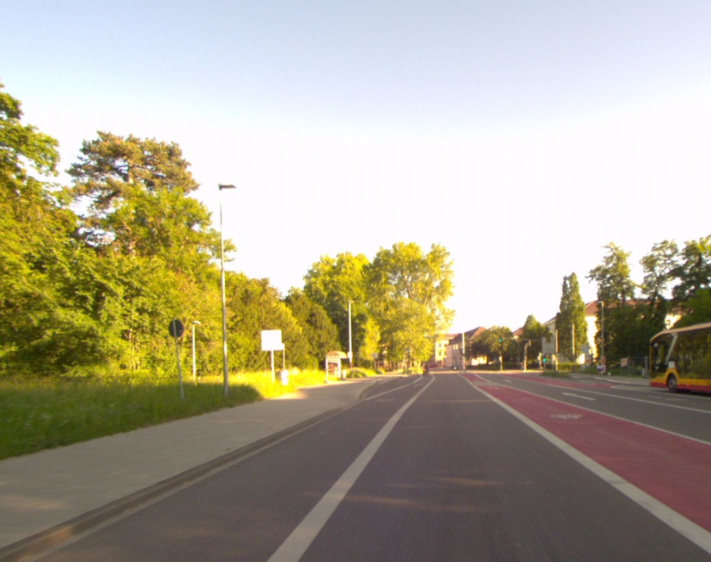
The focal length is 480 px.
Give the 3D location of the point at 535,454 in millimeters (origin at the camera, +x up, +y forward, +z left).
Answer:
(-3023, 7658, -3179)

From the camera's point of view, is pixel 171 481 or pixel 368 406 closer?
pixel 171 481

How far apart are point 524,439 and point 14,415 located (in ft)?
34.8

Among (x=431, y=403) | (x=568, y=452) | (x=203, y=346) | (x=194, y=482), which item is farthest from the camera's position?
(x=203, y=346)

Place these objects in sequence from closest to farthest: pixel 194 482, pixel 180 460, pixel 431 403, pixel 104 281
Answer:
pixel 194 482, pixel 180 460, pixel 431 403, pixel 104 281

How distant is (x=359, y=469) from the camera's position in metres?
7.39

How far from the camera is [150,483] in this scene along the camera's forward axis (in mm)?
6992

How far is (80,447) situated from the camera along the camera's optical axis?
1024 centimetres

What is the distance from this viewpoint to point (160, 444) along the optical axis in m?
10.6

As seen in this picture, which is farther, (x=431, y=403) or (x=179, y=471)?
(x=431, y=403)

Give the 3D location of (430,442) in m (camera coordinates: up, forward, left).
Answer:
(-3.36, 9.43, -1.58)

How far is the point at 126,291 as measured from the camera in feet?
103

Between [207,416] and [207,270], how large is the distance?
27497 mm

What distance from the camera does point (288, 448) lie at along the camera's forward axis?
9.94 metres

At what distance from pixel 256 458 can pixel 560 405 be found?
438 inches

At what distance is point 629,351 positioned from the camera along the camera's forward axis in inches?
1995

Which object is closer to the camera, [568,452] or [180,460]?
[568,452]

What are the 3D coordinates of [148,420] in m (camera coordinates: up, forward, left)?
(-3.69, 12.98, 5.27)

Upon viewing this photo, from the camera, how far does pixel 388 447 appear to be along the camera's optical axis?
30.3 ft

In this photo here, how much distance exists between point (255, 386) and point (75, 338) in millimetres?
12956

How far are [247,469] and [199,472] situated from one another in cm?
80

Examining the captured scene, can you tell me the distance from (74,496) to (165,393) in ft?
34.0

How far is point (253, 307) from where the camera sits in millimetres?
74442
